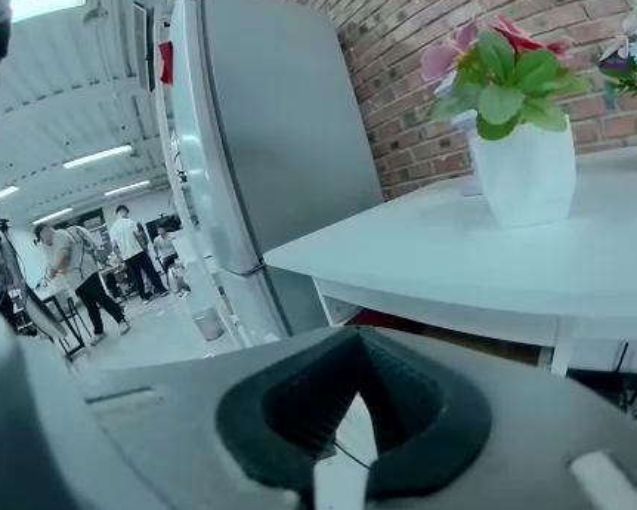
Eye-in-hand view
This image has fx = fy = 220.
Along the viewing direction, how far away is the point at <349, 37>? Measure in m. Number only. 0.629
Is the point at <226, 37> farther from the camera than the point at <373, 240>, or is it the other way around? point at <226, 37>
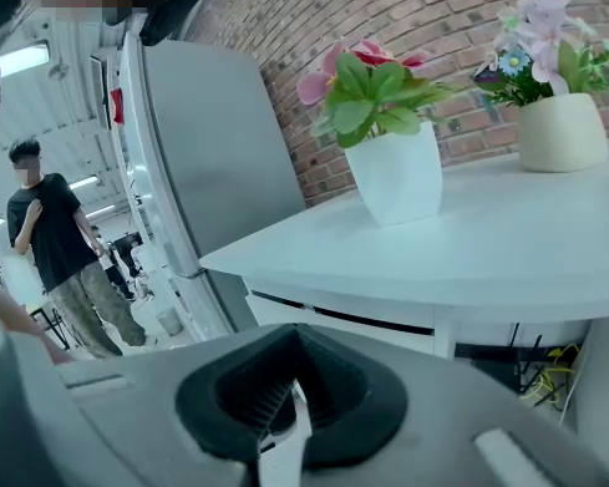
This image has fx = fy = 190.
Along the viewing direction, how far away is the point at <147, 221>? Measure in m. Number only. 0.691
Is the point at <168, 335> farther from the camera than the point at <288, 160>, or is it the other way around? point at <168, 335>
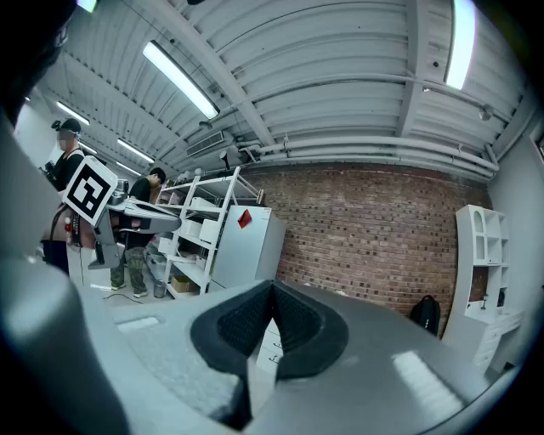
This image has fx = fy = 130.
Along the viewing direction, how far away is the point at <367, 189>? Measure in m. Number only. 1.402
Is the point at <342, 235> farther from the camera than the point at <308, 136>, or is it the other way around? point at <308, 136>
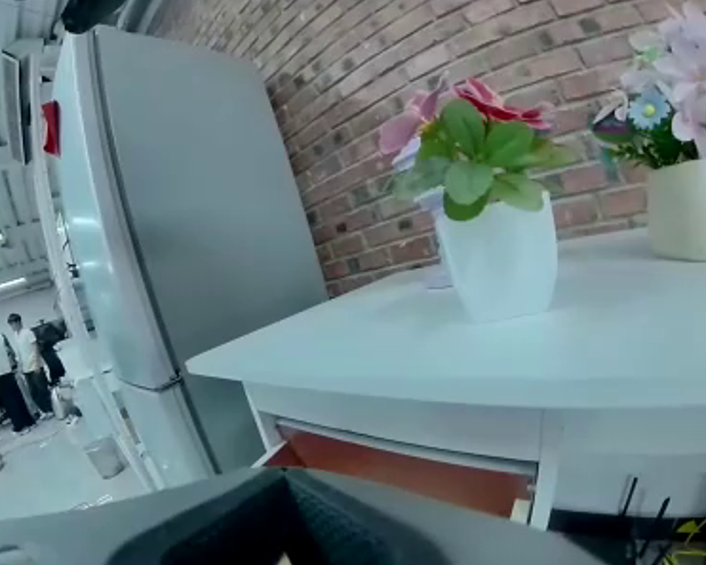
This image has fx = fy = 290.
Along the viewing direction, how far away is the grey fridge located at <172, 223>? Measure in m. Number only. 0.490
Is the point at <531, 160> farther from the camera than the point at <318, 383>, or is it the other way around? point at <318, 383>
